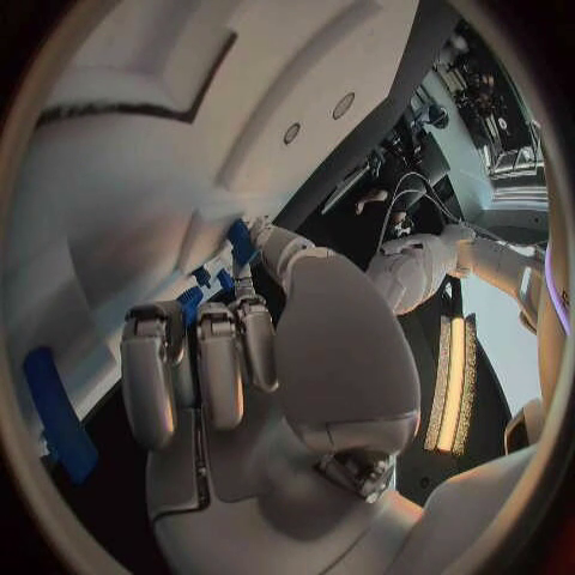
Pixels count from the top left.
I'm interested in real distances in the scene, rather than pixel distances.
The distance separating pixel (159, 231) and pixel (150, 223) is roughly 1.0 centimeters.
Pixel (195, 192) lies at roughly 7.2 centimeters from the camera.
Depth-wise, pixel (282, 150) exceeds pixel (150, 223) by 3.0 centimeters.
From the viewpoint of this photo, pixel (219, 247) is 13.6 centimeters away.
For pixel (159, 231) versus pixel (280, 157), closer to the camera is pixel (159, 231).
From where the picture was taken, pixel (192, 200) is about 7.4 centimeters away.
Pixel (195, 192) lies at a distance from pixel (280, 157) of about 5.9 centimeters.
